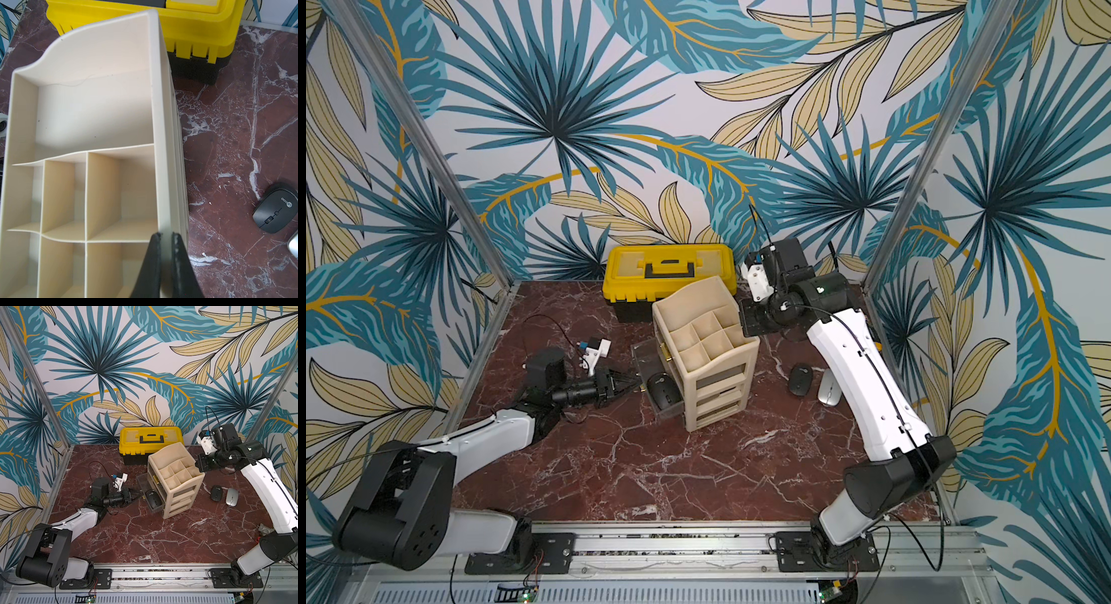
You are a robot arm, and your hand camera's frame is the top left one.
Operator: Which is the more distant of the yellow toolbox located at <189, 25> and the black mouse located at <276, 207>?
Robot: black mouse
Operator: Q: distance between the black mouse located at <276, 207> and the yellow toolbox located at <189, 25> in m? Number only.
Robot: 0.340
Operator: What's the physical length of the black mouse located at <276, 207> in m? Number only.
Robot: 0.099
